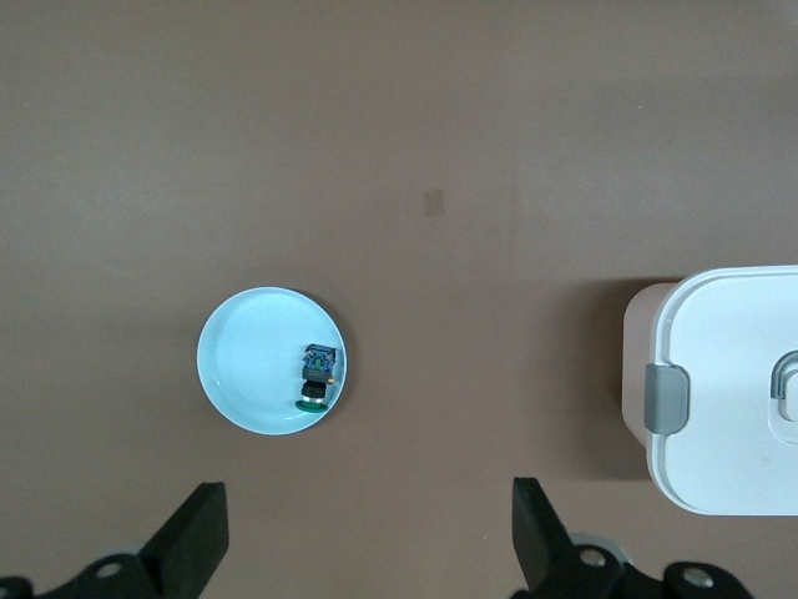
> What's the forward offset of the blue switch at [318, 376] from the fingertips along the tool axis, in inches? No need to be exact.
16 inches.
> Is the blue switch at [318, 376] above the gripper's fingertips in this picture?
Yes.
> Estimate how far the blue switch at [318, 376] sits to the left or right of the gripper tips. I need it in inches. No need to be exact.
Left by 4 inches.
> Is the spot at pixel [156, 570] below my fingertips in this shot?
Yes.
